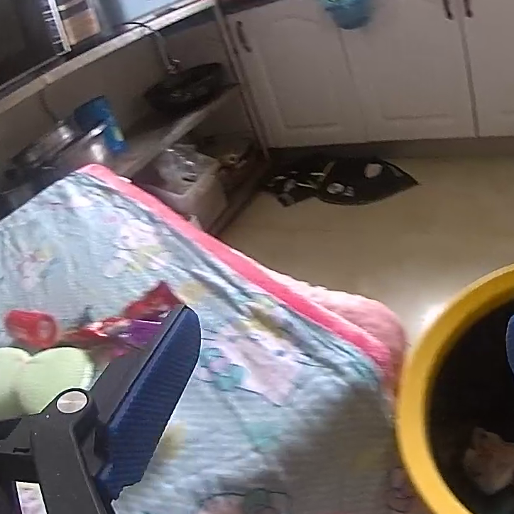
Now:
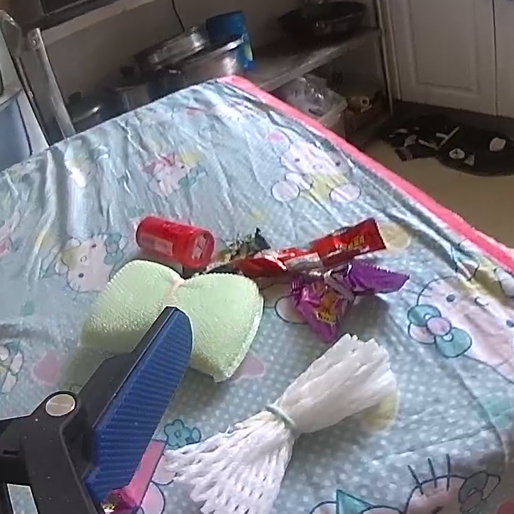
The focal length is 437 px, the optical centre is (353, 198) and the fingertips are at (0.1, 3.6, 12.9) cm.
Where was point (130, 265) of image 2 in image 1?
out of view
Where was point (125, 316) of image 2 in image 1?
out of view
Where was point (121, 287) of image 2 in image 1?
out of view
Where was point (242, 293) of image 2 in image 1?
[72, 362]
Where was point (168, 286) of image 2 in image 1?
[19, 365]
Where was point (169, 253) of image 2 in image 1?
[27, 338]
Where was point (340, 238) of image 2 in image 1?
[143, 302]
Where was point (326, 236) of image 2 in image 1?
[134, 303]
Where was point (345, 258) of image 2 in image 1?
[151, 318]
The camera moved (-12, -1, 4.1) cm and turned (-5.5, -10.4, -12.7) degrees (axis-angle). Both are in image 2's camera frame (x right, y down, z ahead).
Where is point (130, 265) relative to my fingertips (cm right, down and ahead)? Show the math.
Match in image 1: out of view, so can't triangulate
Depth by eye ≈ 30.7 cm
Right of the camera ≈ -17.4 cm
Down from the camera ≈ 5.3 cm
From the fingertips = (right, down, depth) - fingertips = (-17.4, 5.3, 30.7) - (0.1, 3.6, 12.9) = (-17.5, 1.7, 17.8) cm
If I closed now, would that point be between the fingertips? no
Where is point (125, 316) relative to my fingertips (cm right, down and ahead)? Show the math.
Match in image 1: out of view, so can't triangulate
Depth by eye ≈ 26.4 cm
Right of the camera ≈ -15.7 cm
Down from the camera ≈ 8.1 cm
From the fingertips = (right, down, depth) - fingertips = (-15.7, 8.1, 26.4) - (0.1, 3.6, 12.9) = (-15.8, 4.5, 13.5) cm
If I closed now, would that point be between the fingertips? no
